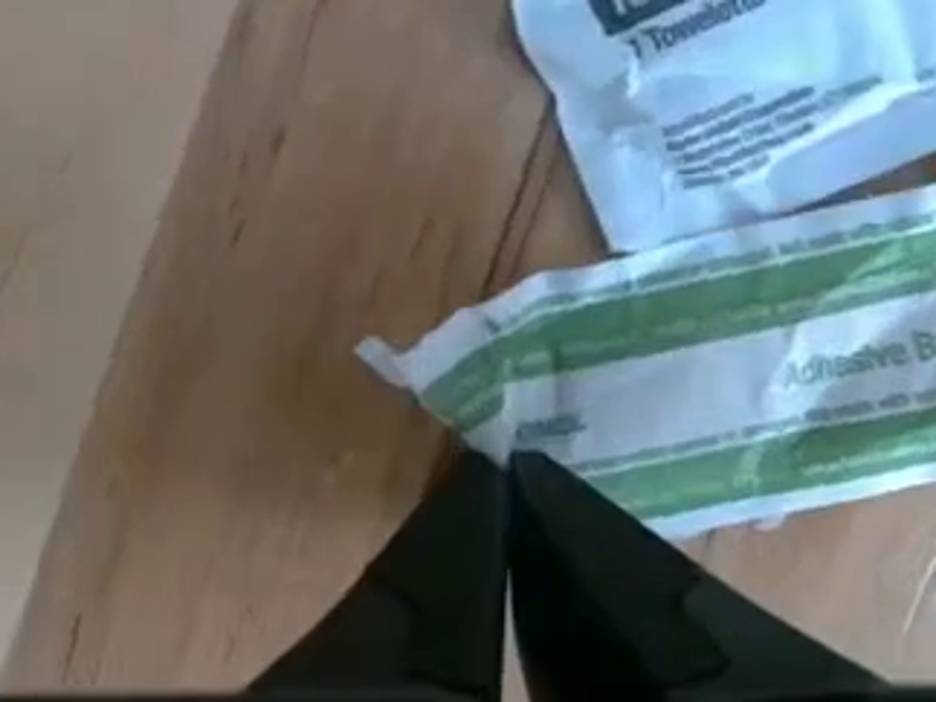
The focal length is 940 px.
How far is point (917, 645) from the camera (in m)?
0.110
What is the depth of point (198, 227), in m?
0.099
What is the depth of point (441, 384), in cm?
10.2
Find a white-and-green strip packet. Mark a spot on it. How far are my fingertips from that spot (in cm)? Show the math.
Where the fingertips would meet: at (515, 486), depth ~ 10.9 cm
White-and-green strip packet: at (836, 355), depth ~ 10.1 cm
Ahead = object depth - fingertip depth = 10.1 - 10.9 = -0.8 cm
Right of the fingertips ~ 3.4 cm
Down from the fingertips ~ -1.5 cm
Total distance = sqrt(ahead**2 + right**2 + down**2) = sqrt((-0.8)**2 + 3.4**2 + (-1.5)**2) = 3.8 cm
